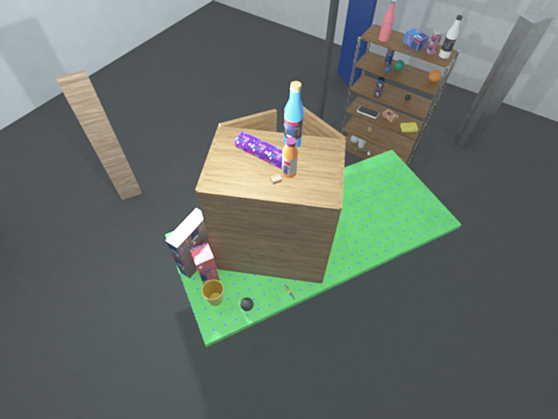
The camera depth at the cup near 213,292 is 4.9 ft.
Measured in 3D, the distance from the cup near 213,292 to the box near 259,149 is 2.1 ft.
The bottle near 293,115 is at a depth of 3.7 ft.
From the look of it, the box near 259,149 is 3.9 ft from the camera.
From where the picture was taken, the point at 499,330 is about 7.1 ft away.
